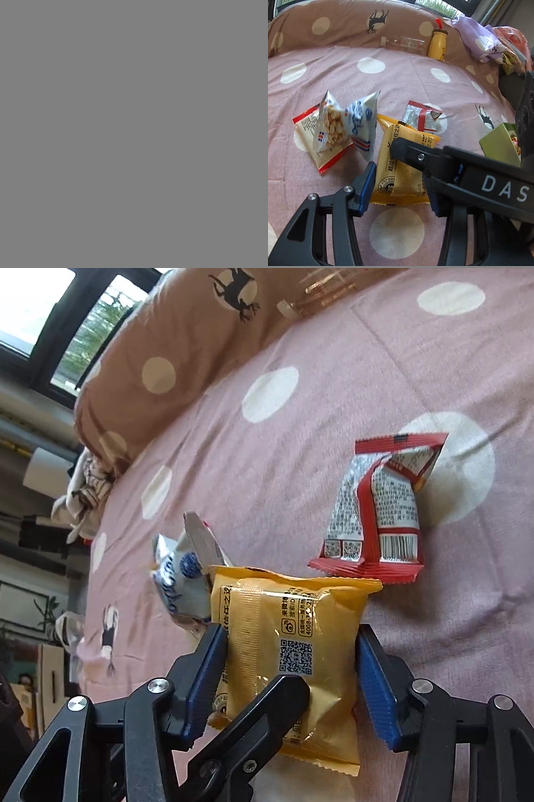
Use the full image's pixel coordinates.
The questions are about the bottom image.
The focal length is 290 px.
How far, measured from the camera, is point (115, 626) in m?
0.32

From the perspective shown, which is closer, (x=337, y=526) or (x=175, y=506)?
(x=337, y=526)

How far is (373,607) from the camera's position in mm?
130

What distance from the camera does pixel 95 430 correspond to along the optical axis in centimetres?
50.6

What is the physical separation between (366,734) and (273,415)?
246 millimetres

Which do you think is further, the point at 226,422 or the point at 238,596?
the point at 226,422

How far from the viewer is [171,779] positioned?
0.04 meters

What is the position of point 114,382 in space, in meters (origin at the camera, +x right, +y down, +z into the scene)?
(-0.290, -0.290, 0.438)

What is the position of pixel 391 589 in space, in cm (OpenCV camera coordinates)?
(5.9, 2.5, 12.6)

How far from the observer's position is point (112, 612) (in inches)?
13.49

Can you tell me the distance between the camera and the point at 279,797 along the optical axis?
4.55 inches

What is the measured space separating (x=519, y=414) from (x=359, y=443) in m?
0.10

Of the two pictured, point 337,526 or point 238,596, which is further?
point 337,526

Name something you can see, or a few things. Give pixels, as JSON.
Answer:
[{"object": "daylit dark-framed window", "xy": [18, 296]}]

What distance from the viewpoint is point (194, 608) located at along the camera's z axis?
0.14 m

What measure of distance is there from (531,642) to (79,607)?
8.159 ft

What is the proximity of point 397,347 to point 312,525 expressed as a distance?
160mm

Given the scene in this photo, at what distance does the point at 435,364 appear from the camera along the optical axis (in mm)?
148
